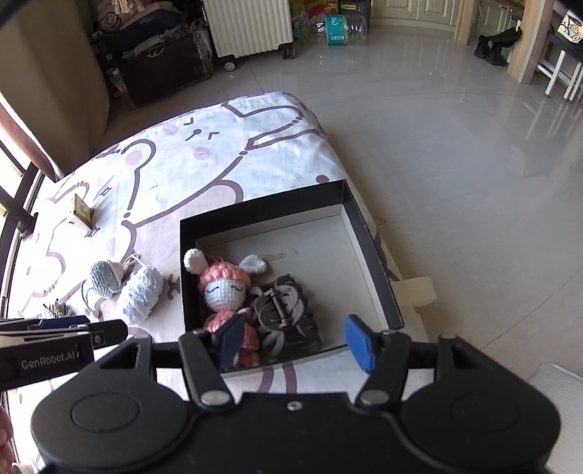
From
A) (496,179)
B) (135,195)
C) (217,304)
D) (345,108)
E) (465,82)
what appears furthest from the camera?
(465,82)

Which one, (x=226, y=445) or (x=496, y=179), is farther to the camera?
(x=496, y=179)

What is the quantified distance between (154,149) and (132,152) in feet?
0.20

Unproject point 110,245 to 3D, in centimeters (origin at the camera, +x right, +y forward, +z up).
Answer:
(-30.6, 37.1, 1.4)

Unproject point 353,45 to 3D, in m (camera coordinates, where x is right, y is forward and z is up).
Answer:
(0.277, 1.024, 1.027)

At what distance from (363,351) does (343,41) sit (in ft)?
4.64

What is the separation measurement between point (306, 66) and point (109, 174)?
0.87 metres

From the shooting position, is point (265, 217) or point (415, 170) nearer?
point (265, 217)

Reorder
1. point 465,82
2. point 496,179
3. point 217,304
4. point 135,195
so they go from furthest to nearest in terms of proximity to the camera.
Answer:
point 465,82
point 496,179
point 135,195
point 217,304

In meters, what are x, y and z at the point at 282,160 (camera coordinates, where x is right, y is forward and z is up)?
(-0.023, 0.417, 0.150)

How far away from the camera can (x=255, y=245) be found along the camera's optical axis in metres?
0.34

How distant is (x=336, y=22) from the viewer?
0.91m

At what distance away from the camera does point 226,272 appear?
0.27 metres

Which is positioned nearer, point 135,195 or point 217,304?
point 217,304

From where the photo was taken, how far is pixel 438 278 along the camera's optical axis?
48.5 cm

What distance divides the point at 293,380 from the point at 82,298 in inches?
13.89

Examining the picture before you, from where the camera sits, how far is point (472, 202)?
1.844 feet

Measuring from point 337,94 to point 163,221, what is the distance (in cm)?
71.6

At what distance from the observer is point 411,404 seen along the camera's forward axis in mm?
51

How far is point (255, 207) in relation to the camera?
1.011 feet

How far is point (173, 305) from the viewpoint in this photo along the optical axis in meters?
0.32

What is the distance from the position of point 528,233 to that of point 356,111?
1.992 ft

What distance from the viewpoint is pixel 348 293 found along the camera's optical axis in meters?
0.31
